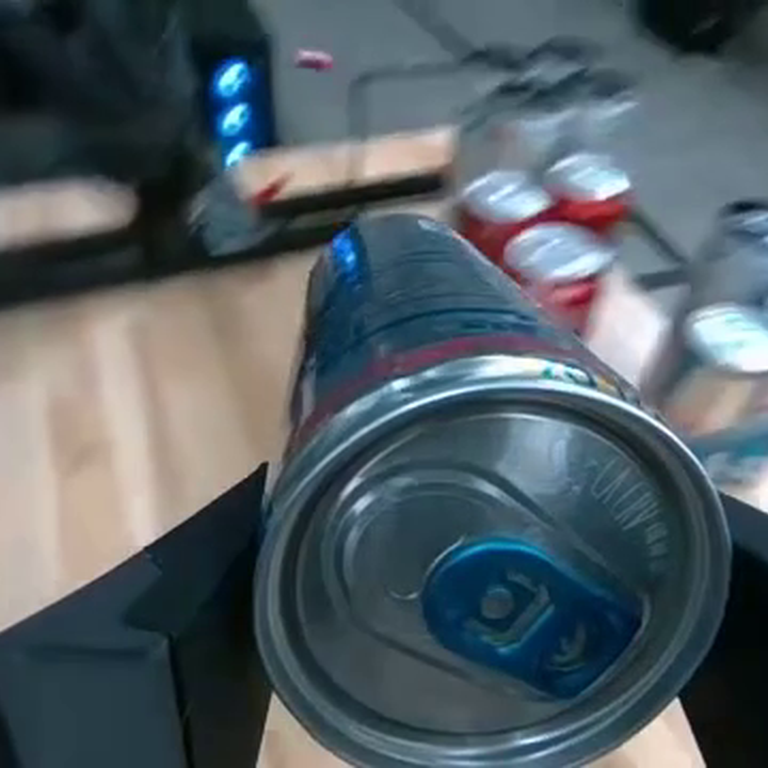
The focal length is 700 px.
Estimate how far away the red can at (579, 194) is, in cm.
49.6
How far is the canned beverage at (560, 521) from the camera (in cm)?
7.7
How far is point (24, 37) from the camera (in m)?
0.237
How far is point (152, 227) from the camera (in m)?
0.611
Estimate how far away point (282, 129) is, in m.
2.481
